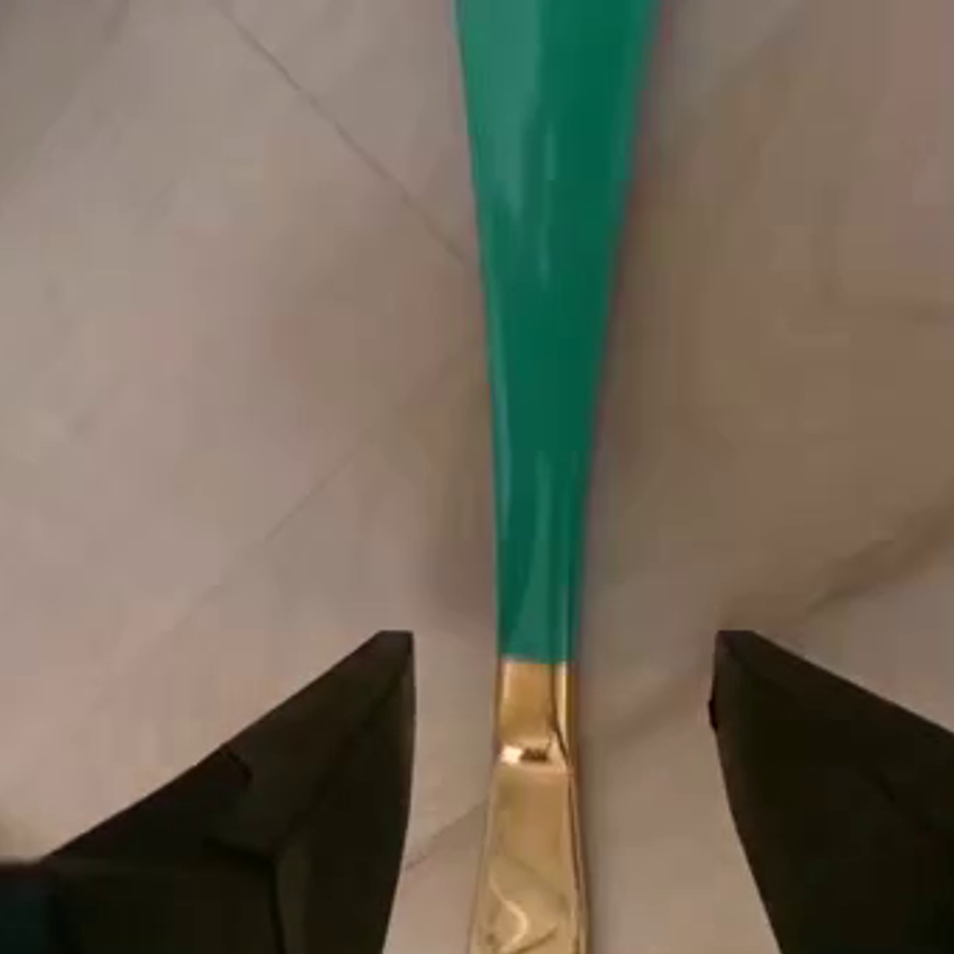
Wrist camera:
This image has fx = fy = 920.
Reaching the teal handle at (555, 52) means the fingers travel 5 millimeters to the left, 66 millimeters up and 9 millimeters back.
